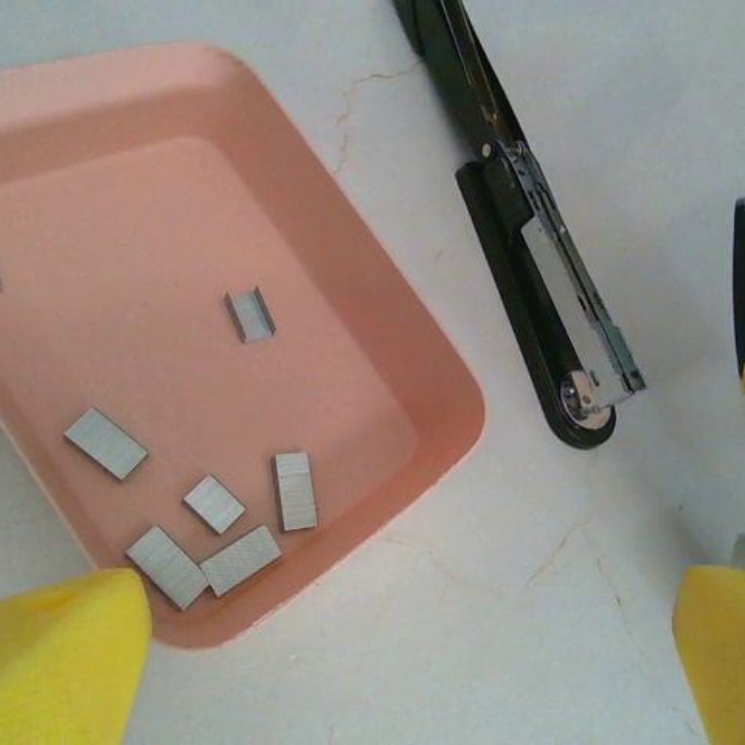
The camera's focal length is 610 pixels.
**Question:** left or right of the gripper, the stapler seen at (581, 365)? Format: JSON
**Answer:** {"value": "right"}

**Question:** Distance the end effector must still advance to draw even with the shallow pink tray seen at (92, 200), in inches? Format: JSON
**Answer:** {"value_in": 6.4}

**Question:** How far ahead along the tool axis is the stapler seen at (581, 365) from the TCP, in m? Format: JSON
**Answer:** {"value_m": 0.183}

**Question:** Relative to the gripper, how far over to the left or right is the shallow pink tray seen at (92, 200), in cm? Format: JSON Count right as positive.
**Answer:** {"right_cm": -11.9}

